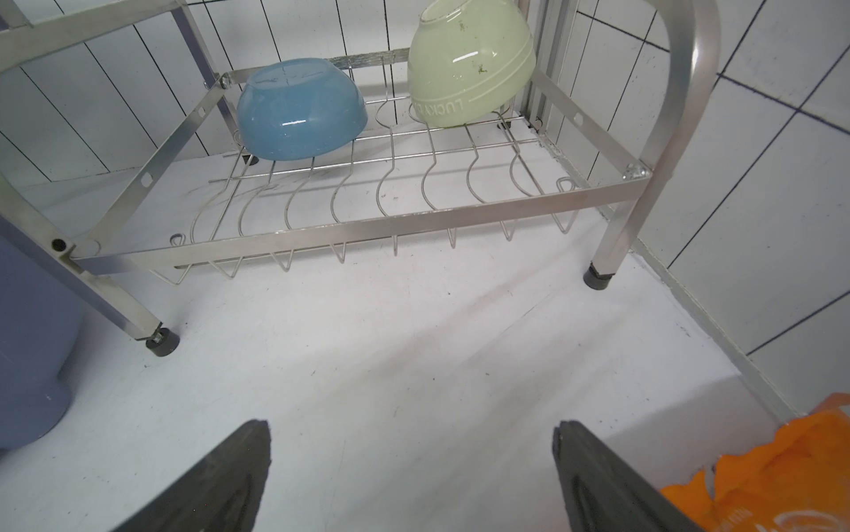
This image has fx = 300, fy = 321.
L/R offset from the jaws to the green bowl at column 469, row 64 = right: 1.6 inches
L/R offset from the jaws to the blue bowl at column 301, row 110 = left: 3.6 inches
tool tip to the green bowl at column 469, row 64 along axis = 7.8 inches
the blue bowl at column 301, row 110 axial distance ahead of gripper = 7.7 inches
